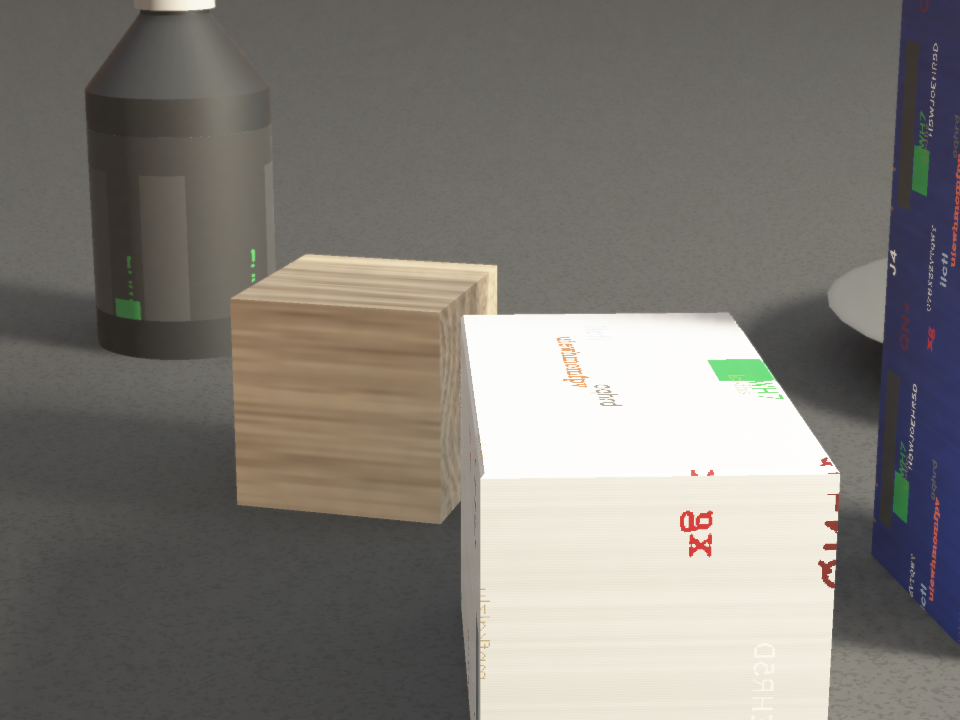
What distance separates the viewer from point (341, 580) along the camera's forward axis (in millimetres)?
517

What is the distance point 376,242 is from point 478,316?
467mm

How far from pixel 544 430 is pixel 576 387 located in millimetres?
32

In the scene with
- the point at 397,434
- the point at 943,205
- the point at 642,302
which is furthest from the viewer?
the point at 642,302

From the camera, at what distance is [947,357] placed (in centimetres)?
47.3

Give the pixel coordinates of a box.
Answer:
[639, 524]

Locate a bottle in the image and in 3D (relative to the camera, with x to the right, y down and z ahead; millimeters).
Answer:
(177, 183), at (-111, -65, 713)

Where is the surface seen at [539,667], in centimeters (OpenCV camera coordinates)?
(1.1, 5.9, 37.0)

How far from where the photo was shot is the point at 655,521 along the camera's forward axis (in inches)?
14.32

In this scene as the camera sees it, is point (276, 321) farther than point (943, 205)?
Yes

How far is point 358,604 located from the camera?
0.50 meters

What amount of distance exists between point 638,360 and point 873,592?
11.5 centimetres

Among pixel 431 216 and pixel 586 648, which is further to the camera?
pixel 431 216

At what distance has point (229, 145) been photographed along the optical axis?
0.72m

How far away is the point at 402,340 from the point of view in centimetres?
54.7

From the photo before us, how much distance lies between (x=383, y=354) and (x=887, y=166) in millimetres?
668

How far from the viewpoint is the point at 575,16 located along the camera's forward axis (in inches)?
81.60

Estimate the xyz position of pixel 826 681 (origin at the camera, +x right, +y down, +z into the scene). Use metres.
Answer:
(0.067, 0.062, 0.374)

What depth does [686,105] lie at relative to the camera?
1.41 metres
